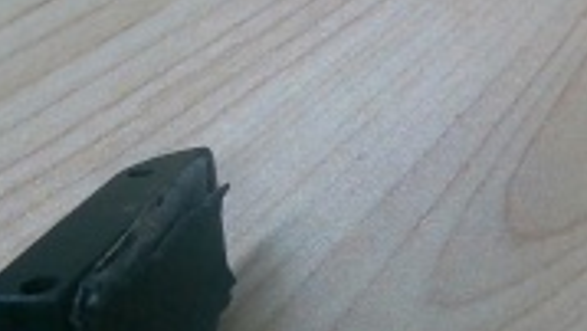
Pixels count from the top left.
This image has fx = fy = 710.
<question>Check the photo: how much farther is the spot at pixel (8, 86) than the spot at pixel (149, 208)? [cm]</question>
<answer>roughly 5.1 cm</answer>
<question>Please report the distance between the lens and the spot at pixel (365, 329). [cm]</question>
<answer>roughly 9.9 cm</answer>
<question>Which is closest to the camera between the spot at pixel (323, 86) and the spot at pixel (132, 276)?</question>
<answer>the spot at pixel (132, 276)</answer>
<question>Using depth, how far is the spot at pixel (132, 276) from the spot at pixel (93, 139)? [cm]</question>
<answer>roughly 5.4 cm</answer>
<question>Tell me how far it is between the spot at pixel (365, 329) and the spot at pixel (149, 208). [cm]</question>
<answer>roughly 3.7 cm</answer>
